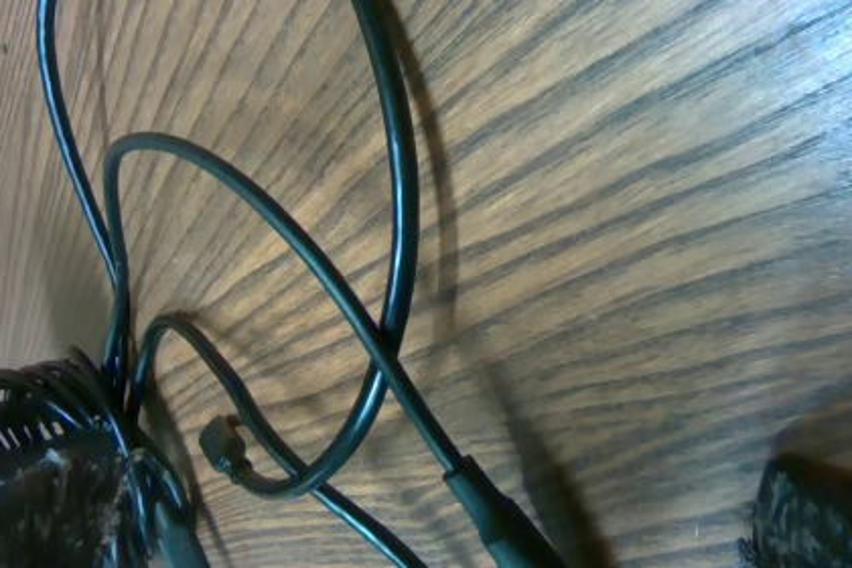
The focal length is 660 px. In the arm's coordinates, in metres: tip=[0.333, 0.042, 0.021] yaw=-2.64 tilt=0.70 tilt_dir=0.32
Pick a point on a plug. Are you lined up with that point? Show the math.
Plug: pixel (177, 542)
Where the gripper would land, going straight down: (558, 398)
Gap right in the picture ≈ -0.152 m
Gap up in the picture ≈ -0.120 m
Picture right, in the arm's axes = (cos(yaw), sin(yaw)) = (cos(-2.64), sin(-2.64)) = (-0.877, -0.481)
Picture up, in the arm's axes = (-sin(yaw), cos(yaw)) = (0.481, -0.877)
Move = gap right × picture right + gap up × picture up = -0.152 × (-0.877, -0.481) + (-0.120) × (0.481, -0.877) = (0.076, 0.178) m
Target = tip + move = (0.333, 0.042) + (0.076, 0.178) = (0.409, 0.220) m
Distance to move = √(0.076² + 0.178²) = 0.194 m
Lined up (within 0.02 m)? 0.194 ≥ 0.02, so no
